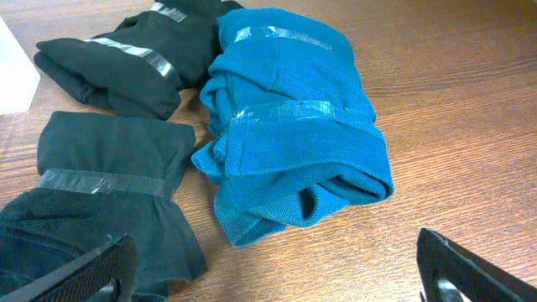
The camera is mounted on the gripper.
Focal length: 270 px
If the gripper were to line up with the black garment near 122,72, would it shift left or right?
left

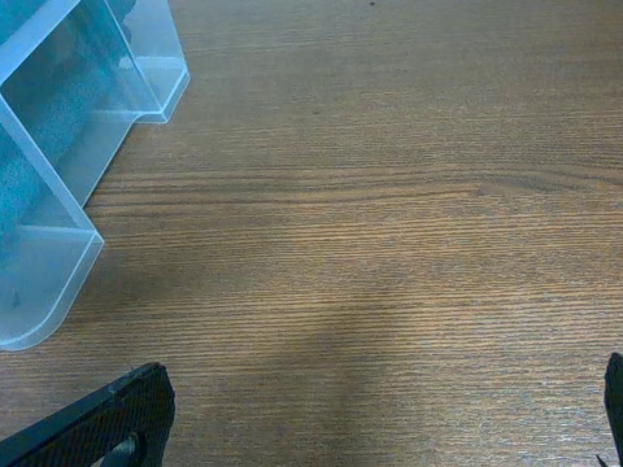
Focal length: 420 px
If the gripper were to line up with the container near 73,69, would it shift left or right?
left

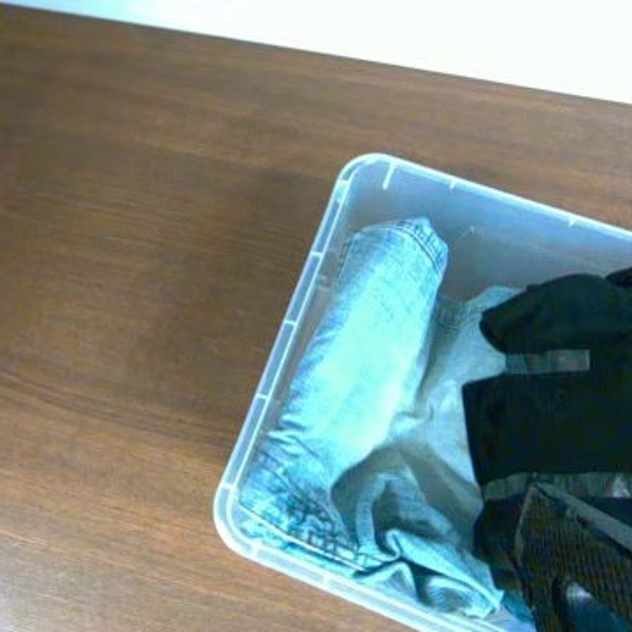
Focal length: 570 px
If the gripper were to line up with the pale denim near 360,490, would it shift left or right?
right

